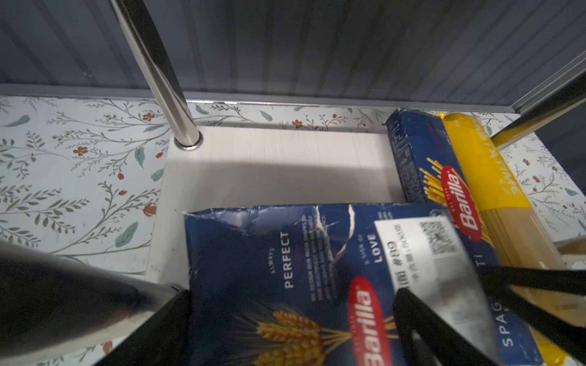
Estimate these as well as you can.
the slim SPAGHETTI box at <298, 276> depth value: 108 millimeters
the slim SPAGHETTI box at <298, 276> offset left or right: right by 3 millimeters
